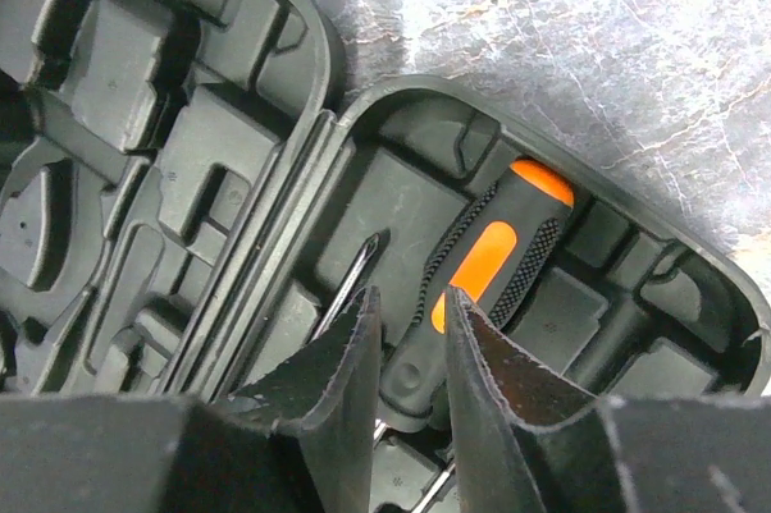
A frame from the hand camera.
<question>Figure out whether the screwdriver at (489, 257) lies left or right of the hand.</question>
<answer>Right</answer>
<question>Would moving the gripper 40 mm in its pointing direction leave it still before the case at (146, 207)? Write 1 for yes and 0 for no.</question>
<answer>1</answer>
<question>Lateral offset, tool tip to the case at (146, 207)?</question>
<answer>4.3 in left</answer>
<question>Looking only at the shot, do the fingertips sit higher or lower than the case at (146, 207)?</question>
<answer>Lower</answer>
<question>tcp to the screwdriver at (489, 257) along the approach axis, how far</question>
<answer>0.8 in</answer>
